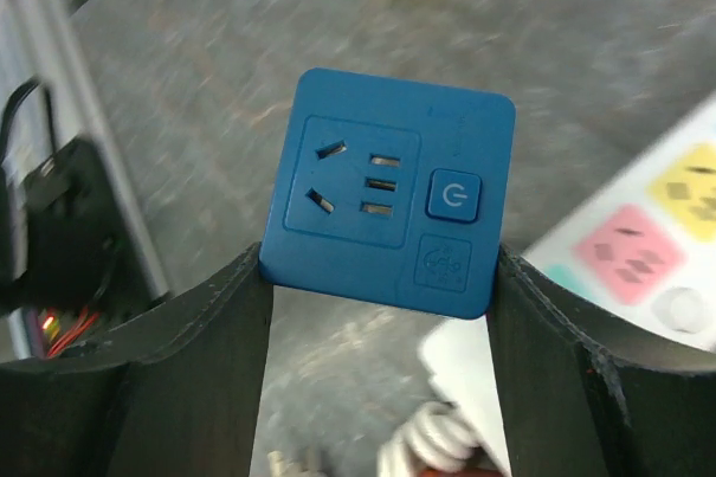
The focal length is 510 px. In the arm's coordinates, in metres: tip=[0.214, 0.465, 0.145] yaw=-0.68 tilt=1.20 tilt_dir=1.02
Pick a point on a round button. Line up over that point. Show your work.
Round button: pixel (678, 305)
Spot straight below the gripper: (380, 252)
Offset right in the image ≈ 0.097 m
Offset up in the image ≈ -0.010 m
Image right, in the arm's axes = (cos(yaw), sin(yaw)) = (cos(-0.68), sin(-0.68)) = (0.778, -0.629)
Image up, in the arm's axes = (-sin(yaw), cos(yaw)) = (0.629, 0.778)
Move = offset right × image right + offset up × image up = 0.097 × (0.778, -0.629) + (-0.010) × (0.629, 0.778) = (0.069, -0.069) m
Goal = tip + move = (0.214, 0.465) + (0.069, -0.069) = (0.283, 0.396) m
Length of the move = √(0.069² + (-0.069)²) = 0.098 m
Lined up already (within 0.02 m)? 0.098 ≥ 0.02, so no
